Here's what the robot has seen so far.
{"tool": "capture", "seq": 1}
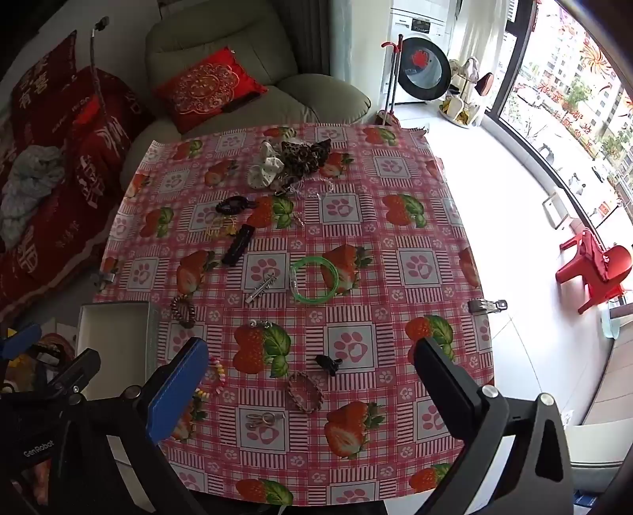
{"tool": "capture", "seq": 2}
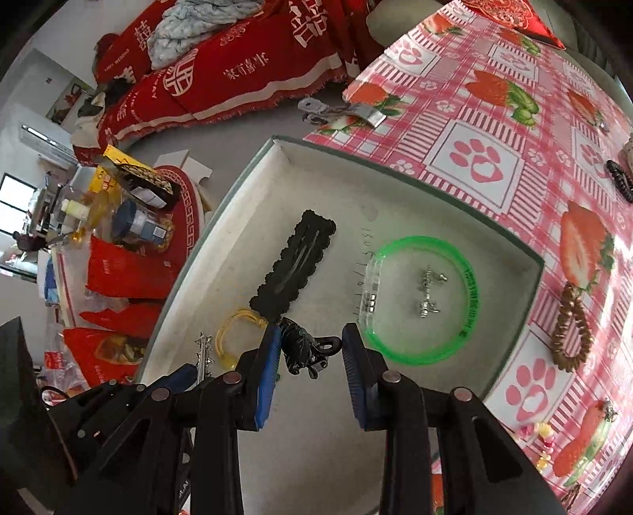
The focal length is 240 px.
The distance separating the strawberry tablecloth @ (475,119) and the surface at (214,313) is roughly 28.7 centimetres.
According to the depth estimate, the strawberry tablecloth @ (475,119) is 14.9 centimetres from the camera.
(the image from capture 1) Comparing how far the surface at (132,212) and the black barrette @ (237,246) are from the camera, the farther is the surface at (132,212).
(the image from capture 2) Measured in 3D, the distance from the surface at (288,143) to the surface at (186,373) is 19.1 centimetres.
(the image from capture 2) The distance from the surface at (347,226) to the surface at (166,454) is 15.9 centimetres.
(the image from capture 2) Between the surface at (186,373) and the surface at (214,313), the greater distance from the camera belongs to the surface at (214,313).
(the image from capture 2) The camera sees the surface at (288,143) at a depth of 16.6 centimetres.
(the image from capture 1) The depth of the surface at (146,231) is 43.3 centimetres.
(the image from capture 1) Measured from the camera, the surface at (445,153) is 136.8 centimetres away.
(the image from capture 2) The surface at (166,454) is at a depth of 4.4 centimetres.
